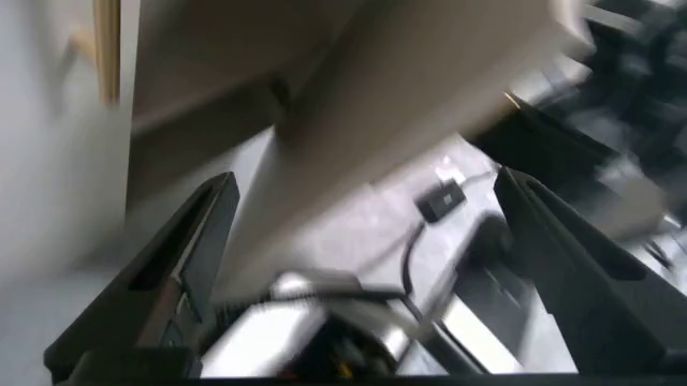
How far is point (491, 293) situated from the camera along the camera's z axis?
1.617ft

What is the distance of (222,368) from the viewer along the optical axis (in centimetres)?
52.9

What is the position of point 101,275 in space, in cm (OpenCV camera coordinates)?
(-46.1, 14.6, 66.5)

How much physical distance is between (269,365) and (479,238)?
0.39 m

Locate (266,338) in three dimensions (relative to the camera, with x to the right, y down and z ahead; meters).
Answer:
(-0.124, 0.231, 0.577)

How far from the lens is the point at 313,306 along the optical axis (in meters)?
0.64

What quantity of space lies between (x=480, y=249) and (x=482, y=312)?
0.10 meters

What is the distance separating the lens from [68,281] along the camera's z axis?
24.95 inches

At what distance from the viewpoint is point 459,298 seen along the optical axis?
18.77 inches

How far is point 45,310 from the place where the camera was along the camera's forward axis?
602mm

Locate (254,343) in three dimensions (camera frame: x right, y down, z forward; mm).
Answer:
(-140, 234, 564)

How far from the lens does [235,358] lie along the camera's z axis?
549mm

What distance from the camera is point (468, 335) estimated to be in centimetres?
45.2

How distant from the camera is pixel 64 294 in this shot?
0.62 m
